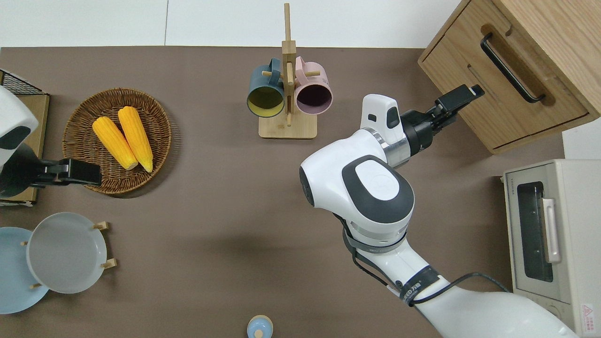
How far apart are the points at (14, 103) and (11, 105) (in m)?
0.004
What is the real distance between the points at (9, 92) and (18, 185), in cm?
11.4
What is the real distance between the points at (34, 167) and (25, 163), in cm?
1.4
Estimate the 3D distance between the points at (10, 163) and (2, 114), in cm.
6.3
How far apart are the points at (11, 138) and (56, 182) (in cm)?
12.1
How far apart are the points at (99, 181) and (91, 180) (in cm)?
4.7
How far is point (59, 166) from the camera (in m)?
0.436
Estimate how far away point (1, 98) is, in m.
0.355
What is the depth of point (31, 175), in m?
0.411
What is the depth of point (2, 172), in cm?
37.6
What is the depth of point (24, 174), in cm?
40.0
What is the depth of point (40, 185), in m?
0.445
